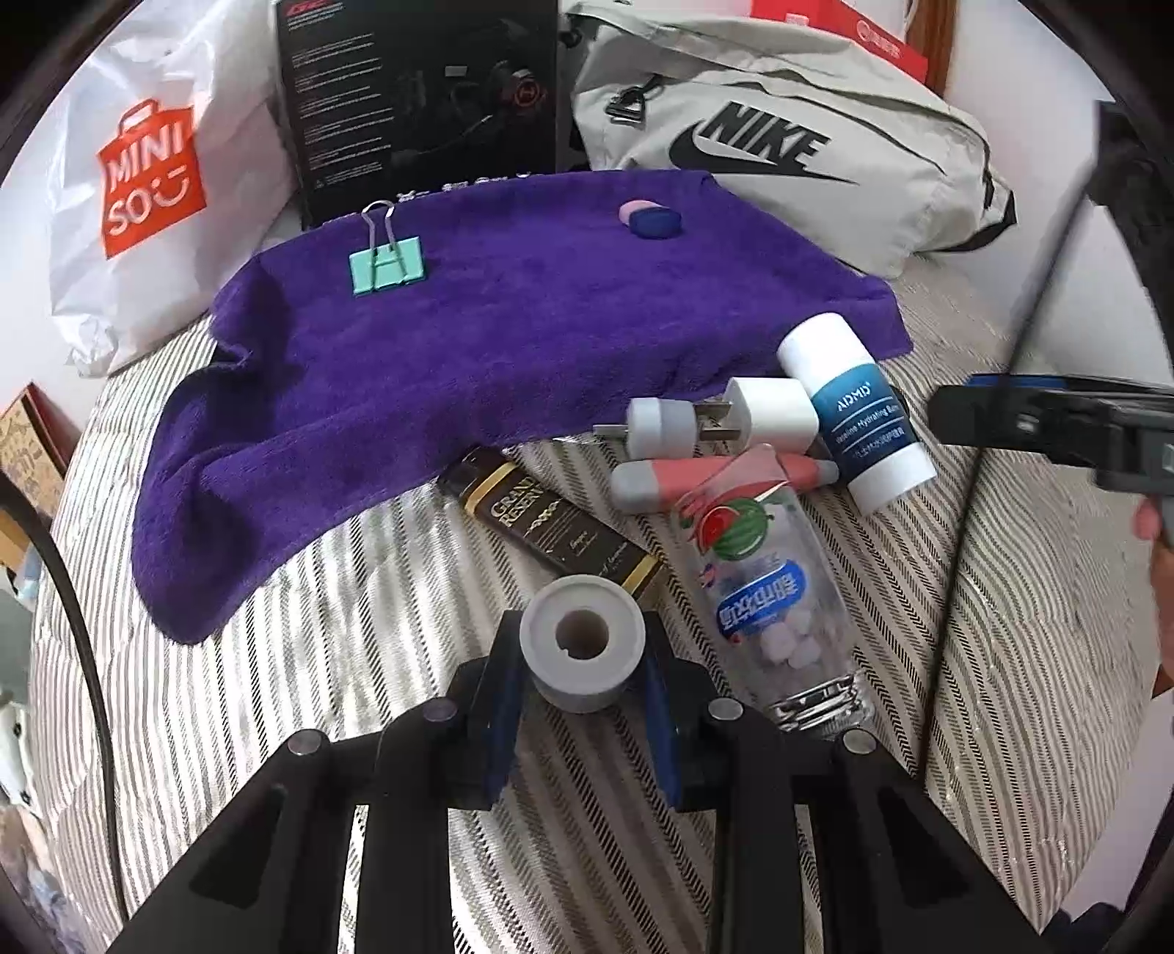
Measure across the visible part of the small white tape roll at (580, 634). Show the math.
Actual span ≈ 2.8 cm
Opposite edges: (527, 607), (631, 674)
Span in the image = sqrt((631 - 527)^2 + (674 - 607)^2) = 124 px
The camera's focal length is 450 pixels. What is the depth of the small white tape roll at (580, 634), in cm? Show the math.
Distance = focal length * actual span / span in the image = 450 * 2.8 / 124 = 10.2 cm
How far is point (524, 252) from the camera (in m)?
0.240
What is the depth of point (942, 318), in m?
0.259
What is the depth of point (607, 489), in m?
0.155
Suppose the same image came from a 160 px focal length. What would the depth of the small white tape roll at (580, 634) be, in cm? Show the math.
Distance = focal length * actual span / span in the image = 160 * 2.8 / 124 = 3.6 cm
